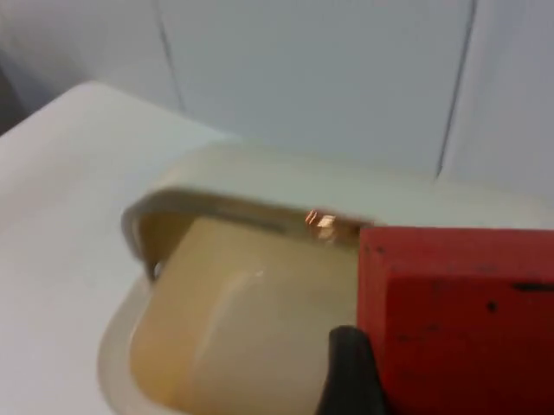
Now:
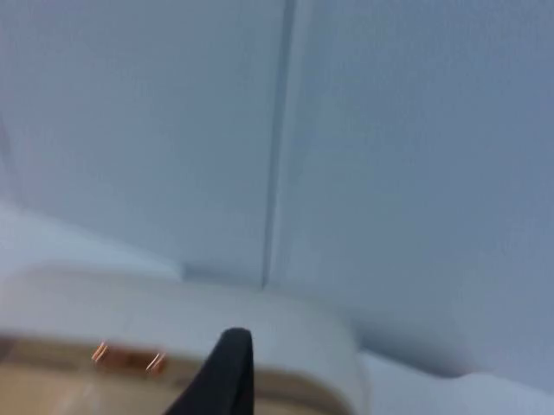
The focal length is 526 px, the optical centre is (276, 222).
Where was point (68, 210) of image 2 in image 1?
[224, 122]
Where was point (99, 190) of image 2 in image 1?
[257, 100]
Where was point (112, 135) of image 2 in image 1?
[278, 36]
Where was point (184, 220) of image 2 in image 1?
[344, 134]
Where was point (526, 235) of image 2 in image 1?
out of view
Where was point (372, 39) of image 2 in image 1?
out of view
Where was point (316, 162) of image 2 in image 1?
[518, 61]
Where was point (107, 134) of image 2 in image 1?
[274, 36]
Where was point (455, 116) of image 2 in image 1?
out of view
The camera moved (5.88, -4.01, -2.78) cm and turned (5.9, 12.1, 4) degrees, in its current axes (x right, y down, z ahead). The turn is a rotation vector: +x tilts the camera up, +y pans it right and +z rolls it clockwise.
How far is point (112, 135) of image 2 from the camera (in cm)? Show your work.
In image 1: (278, 36)
Lens distortion: small
Corrected for the turn = (278, 36) rotated by (-5.9, -12.1, -4) degrees = (156, 96)
Shift in x = 156 - 112 = 44 px
Pixels from centre = 156 - 276 = -120 px
Depth = (focal length * move right - pixels from centre * move ahead) / shift = (526 * 5.88 - (-120) * (-2.78)) / 44 = (3092.88 - 333.6) / 44 = 2759.28 / 44 = 62.7 cm
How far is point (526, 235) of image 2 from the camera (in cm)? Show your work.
In image 1: out of view, so can't triangulate
Depth: about 50.0 cm
